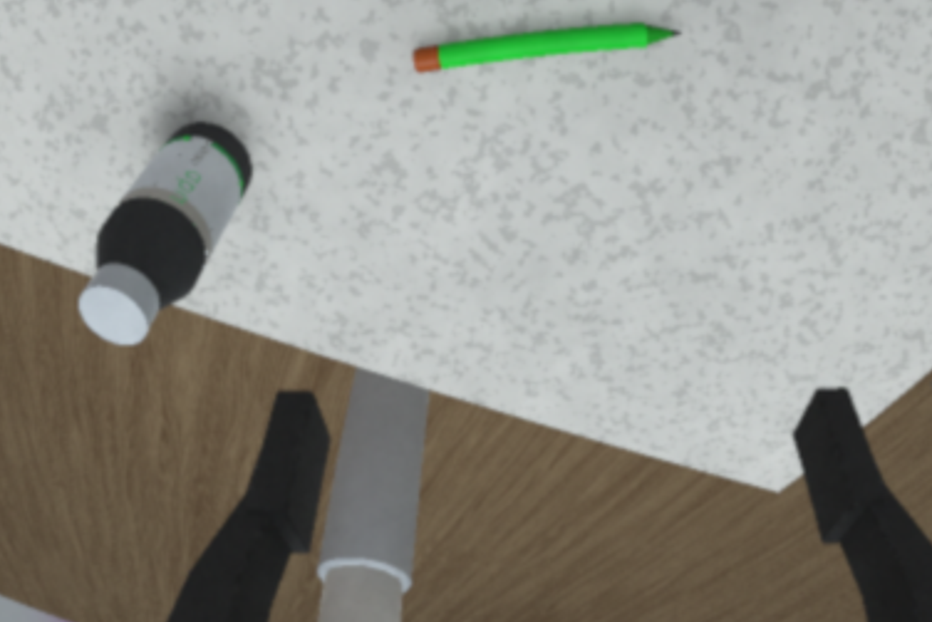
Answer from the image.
Q: Is the pen within a radius of 4 inches around the gripper fingertips? Return a boolean.
A: False
Q: In which lateral direction, left or right, does the bottle sit relative to the gripper?
A: Left, as far as I can tell.
Q: Robot, how far forward along the gripper's axis is the bottle from your fingertips?
A: I'd say 4.2 inches.
Q: Which way is the surface at column 110, row 140, left or right of the gripper jaws?
A: Left for the surface at column 110, row 140.
